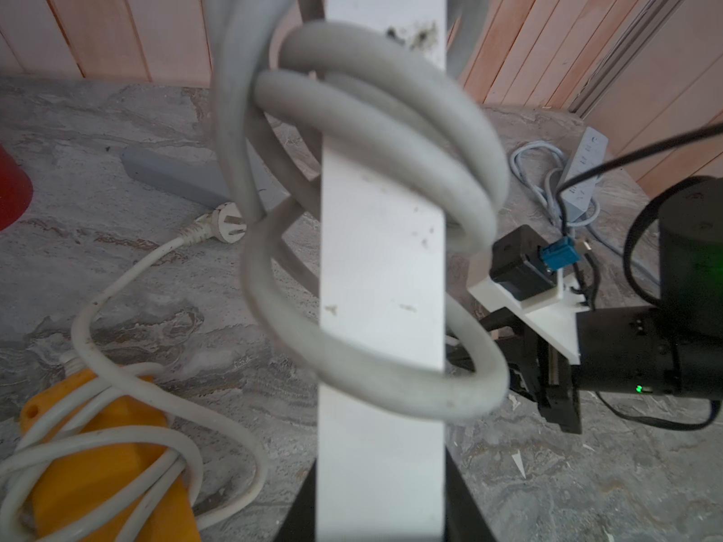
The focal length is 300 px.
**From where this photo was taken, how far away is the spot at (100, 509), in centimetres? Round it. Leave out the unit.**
14

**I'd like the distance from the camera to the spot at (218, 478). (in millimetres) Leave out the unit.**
207

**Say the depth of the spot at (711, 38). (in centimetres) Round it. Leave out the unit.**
48

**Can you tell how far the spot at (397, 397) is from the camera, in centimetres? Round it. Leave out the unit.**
5

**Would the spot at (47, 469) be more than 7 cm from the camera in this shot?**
Yes.

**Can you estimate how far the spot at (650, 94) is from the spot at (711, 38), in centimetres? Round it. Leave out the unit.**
10

